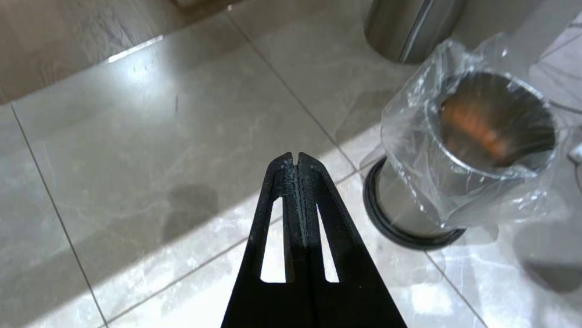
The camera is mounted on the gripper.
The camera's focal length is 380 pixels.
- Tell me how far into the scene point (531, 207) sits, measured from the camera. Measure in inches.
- 23.4 in.
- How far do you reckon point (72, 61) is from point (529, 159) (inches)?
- 42.3 in.
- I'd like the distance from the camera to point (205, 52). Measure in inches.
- 41.3 in.
